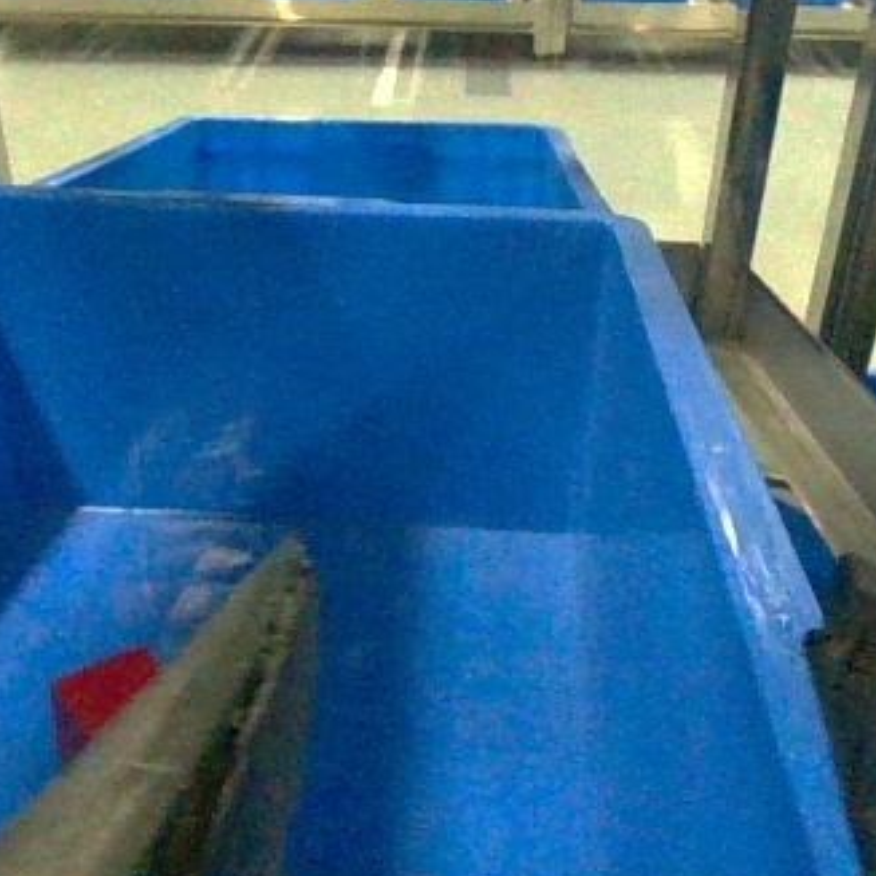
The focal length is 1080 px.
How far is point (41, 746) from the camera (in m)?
0.41
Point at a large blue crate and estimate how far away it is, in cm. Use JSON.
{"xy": [427, 164], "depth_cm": 94.8}
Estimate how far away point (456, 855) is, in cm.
37.0
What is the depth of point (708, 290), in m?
0.97
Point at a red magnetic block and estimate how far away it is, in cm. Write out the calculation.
Pixel: (92, 695)
Edges: (58, 726), (135, 649)
Size in pixels = sqrt((135 - 58)^2 + (726 - 649)^2) = 109 px
Actual size ≈ 3.7 cm
Distance from the camera = focal length * actual size / size in pixels = 1080 * 3.7 / 109 = 36.7 cm
